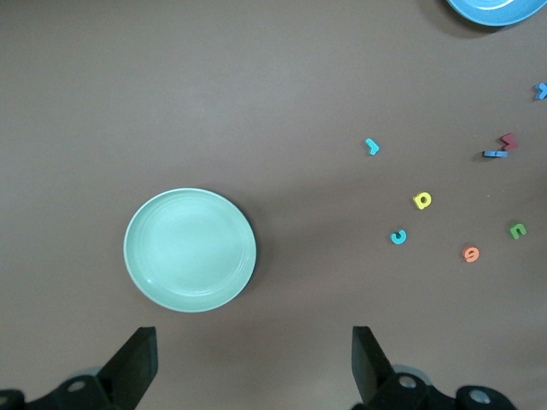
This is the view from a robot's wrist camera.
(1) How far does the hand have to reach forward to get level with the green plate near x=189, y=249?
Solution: Approximately 354 mm.
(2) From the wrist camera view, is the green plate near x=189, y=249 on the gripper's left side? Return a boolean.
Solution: true
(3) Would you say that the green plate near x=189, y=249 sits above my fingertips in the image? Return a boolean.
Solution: True.
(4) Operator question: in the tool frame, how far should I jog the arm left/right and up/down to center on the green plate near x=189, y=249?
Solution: 127 mm left; 34 mm down.
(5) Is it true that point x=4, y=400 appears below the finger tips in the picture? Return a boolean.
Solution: True.
